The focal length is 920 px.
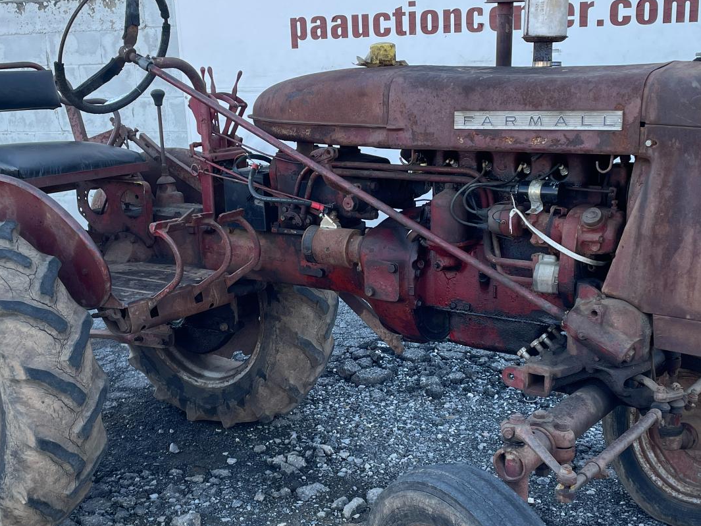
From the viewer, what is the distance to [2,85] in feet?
11.1

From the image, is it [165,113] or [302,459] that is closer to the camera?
[302,459]

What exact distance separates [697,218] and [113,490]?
6.78 ft

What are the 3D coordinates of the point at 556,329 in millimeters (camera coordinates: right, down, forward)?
(518, 168, 2313)

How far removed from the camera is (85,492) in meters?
2.59

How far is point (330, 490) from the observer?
3050 millimetres

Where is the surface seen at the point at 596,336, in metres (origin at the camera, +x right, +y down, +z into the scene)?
(0.58, 0.17, 2.15)

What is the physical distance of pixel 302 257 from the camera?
2923mm

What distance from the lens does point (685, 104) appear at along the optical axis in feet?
6.62

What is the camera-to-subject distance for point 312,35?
5347mm

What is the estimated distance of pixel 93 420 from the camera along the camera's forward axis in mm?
2553

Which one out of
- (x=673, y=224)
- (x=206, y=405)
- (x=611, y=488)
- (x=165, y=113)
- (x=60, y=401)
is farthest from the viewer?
(x=165, y=113)

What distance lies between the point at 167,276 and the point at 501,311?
121cm

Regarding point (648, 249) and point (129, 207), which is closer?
point (648, 249)

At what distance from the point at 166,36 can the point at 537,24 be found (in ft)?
4.49

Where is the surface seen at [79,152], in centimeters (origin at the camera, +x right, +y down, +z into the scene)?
(-94, -38, 322)

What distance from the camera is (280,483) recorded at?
3.11m

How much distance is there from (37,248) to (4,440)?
0.61 m

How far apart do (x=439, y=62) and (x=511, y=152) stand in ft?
9.48

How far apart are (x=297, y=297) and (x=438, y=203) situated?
41.8 inches

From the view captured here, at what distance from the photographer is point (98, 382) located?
2607 millimetres

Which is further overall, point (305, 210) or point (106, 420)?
point (106, 420)

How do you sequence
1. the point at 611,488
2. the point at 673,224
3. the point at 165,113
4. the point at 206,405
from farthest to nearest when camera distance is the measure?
the point at 165,113 > the point at 206,405 > the point at 611,488 > the point at 673,224
